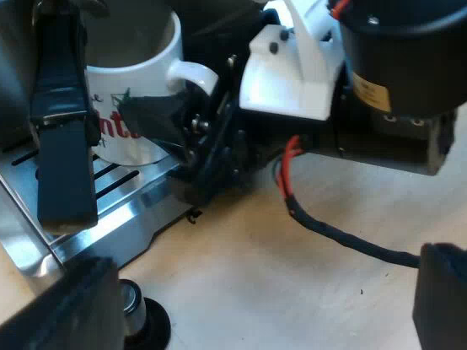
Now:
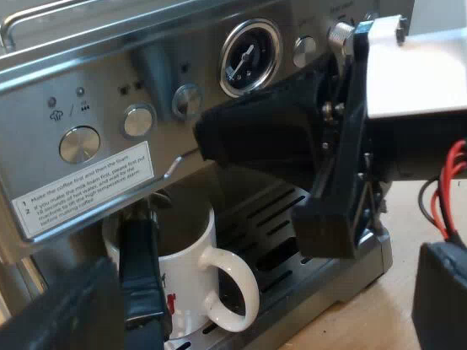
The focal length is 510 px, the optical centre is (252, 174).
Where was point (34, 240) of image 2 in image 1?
out of view
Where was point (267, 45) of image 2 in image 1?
out of view
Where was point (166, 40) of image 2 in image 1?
out of view
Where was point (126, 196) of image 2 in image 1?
out of view
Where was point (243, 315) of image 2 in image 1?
hidden
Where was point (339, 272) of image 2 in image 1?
hidden
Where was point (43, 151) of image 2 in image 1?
out of view
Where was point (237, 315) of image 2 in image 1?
hidden
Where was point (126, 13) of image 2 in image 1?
out of view
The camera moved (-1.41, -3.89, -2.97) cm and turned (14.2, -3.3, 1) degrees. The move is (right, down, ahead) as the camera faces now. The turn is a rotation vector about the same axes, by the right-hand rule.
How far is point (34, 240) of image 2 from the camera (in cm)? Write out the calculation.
Match in image 1: out of view, so can't triangulate
Estimated depth ~ 24.2 cm
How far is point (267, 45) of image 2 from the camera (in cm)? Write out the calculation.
Match in image 1: out of view, so can't triangulate
Estimated depth ~ 28.7 cm
